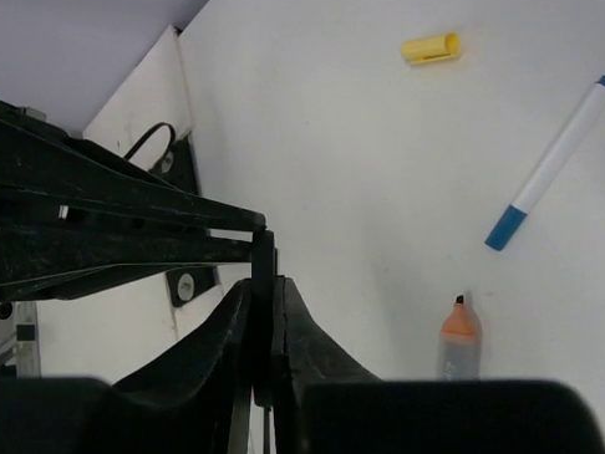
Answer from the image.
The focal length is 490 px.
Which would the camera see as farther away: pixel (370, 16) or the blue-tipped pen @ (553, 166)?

pixel (370, 16)

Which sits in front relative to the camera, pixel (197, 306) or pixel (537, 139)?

pixel (537, 139)

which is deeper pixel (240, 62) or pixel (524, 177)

pixel (240, 62)

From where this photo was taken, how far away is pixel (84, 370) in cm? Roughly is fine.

72

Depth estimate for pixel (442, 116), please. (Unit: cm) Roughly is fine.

37

